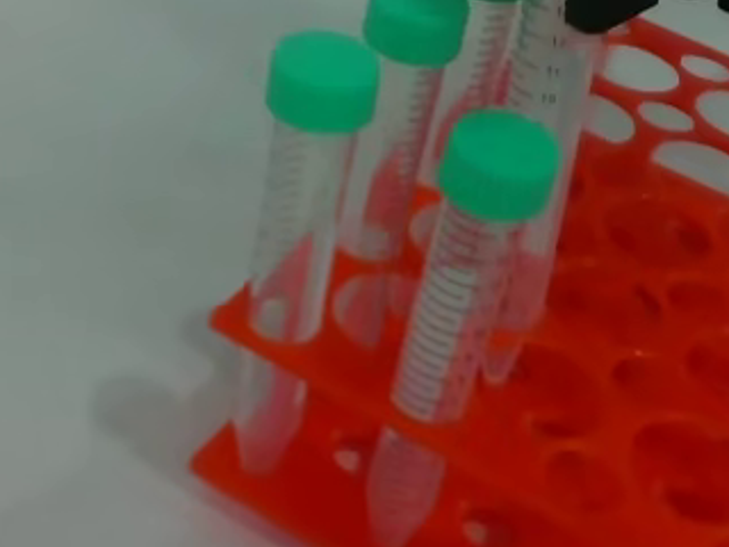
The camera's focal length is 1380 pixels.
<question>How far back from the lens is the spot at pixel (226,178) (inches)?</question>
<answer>16.3</answer>
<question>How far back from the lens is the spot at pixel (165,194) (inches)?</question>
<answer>15.8</answer>
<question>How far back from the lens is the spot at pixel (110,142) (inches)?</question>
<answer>16.4</answer>
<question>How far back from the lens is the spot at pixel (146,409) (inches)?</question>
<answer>13.4</answer>
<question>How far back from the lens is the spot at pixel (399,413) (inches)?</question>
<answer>11.2</answer>
